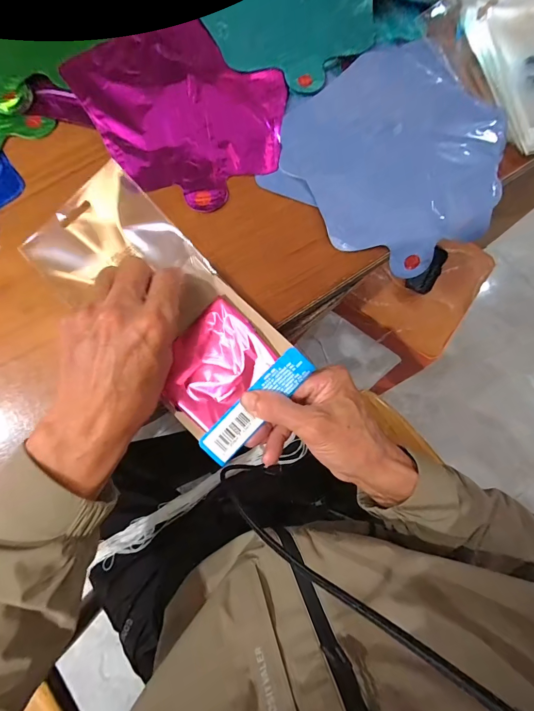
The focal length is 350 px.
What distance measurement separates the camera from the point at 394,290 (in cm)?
70.9

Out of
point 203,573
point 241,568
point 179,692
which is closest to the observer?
point 179,692

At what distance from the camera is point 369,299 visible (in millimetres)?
699

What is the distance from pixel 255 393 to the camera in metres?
0.288

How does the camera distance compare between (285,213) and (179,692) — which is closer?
(179,692)

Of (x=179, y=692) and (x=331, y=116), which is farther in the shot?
(x=331, y=116)

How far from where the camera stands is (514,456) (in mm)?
1192

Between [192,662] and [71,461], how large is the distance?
0.148 metres

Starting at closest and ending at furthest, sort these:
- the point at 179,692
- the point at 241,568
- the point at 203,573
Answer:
the point at 179,692 < the point at 241,568 < the point at 203,573

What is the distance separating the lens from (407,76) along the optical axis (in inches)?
15.26

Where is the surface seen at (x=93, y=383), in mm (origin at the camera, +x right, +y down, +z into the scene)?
(-114, 19, 232)

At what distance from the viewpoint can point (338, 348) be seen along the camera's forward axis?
1.160m

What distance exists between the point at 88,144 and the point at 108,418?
30.3 centimetres

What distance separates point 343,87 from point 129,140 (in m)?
0.236

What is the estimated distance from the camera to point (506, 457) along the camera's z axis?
119.9 centimetres

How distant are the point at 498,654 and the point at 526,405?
4.165 ft

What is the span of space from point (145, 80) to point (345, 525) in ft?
1.763

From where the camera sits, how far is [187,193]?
1.144ft

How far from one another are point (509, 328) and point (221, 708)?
4.492 feet

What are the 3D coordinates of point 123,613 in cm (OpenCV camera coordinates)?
(-19.5, 35.0, 47.6)

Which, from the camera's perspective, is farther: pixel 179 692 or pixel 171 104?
pixel 171 104

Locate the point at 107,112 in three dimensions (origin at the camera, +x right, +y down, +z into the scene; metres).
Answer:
(-0.163, -0.248, 0.358)

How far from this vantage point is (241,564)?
277 mm
